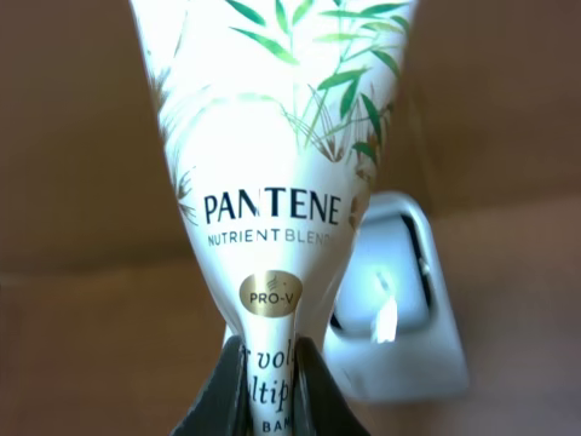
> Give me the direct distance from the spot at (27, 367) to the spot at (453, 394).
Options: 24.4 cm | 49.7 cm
49.7 cm
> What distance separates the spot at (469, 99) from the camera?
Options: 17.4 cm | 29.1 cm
29.1 cm
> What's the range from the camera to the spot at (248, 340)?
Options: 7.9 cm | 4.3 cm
7.9 cm
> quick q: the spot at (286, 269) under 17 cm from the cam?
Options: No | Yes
Yes
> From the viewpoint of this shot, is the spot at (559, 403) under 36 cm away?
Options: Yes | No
Yes
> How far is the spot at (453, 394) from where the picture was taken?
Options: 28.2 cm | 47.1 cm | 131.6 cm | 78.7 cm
28.2 cm
